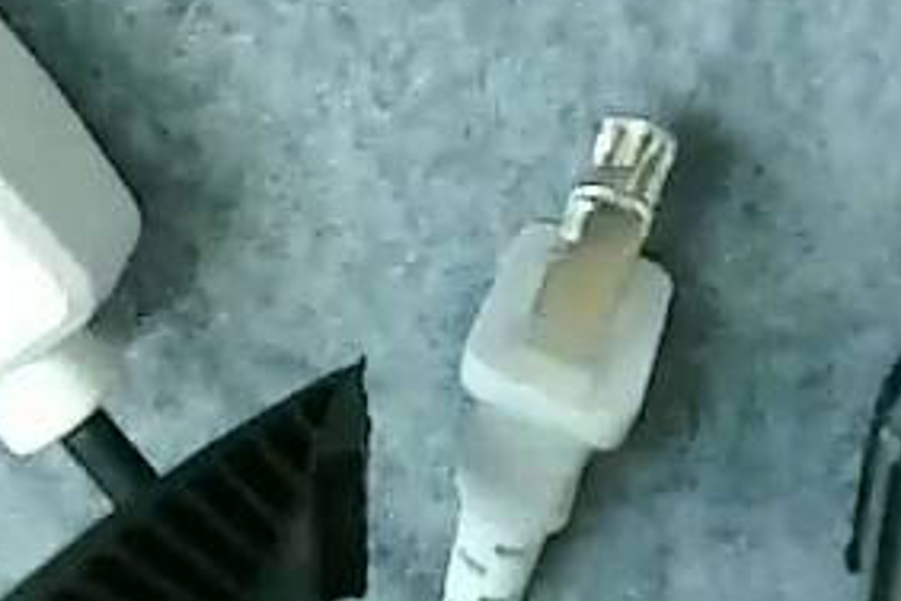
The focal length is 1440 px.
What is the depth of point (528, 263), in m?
0.12
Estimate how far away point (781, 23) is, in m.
0.12
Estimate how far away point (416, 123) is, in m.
0.13
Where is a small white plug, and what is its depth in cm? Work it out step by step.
Location: (567, 330)
Opposite edges: (463, 352), (636, 410)
Apparent span = √((636 - 463)² + (410 - 352)²) = 182 px
Physical span ≈ 1.4 cm
Distance = focal length × physical span / apparent span = 1440 × 1.4 / 182 = 11.1 cm
